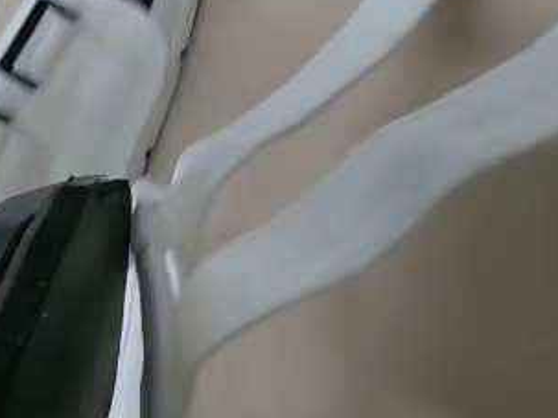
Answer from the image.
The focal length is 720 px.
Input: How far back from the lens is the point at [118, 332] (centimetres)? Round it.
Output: About 10 centimetres from the camera.
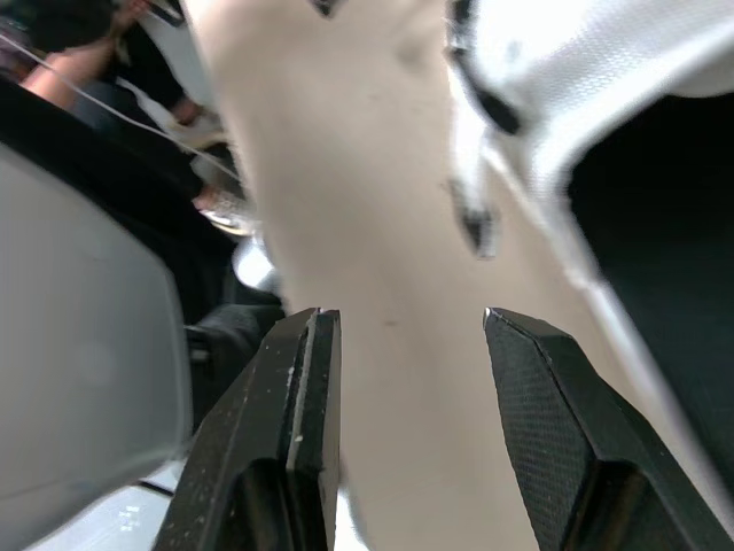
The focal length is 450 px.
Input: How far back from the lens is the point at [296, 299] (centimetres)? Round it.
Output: About 20 centimetres from the camera.
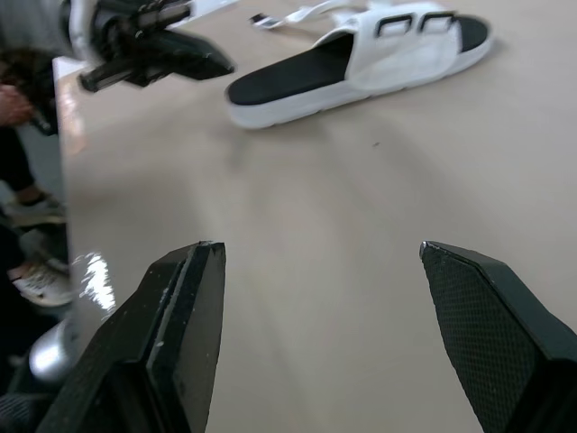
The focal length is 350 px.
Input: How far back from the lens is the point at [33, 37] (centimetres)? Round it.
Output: About 28 centimetres from the camera.
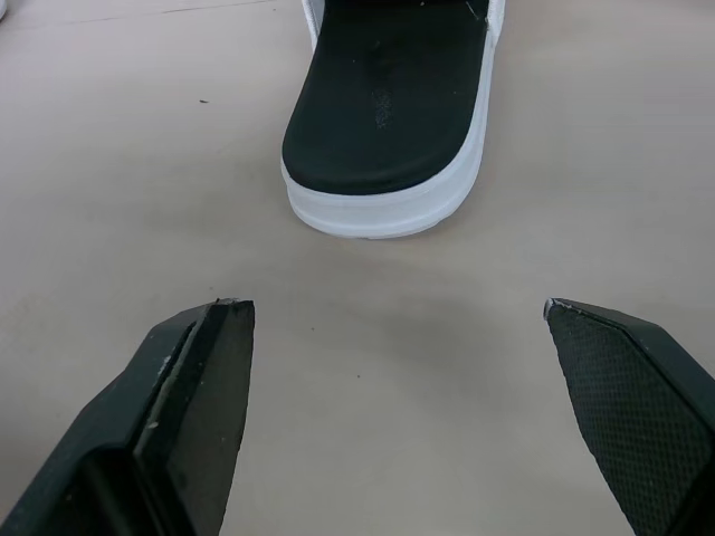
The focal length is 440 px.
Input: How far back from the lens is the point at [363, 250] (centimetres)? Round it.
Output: About 16 centimetres from the camera.
